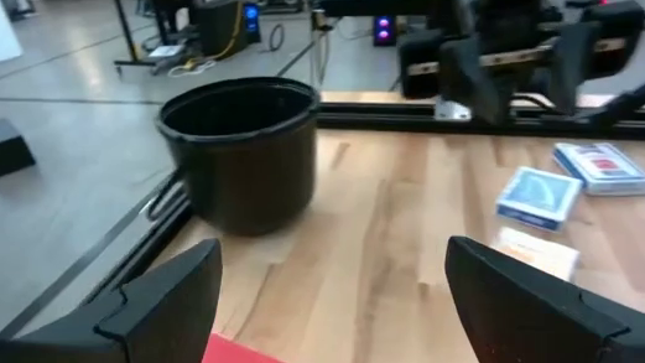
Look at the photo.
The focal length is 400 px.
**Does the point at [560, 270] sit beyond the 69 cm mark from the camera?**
No

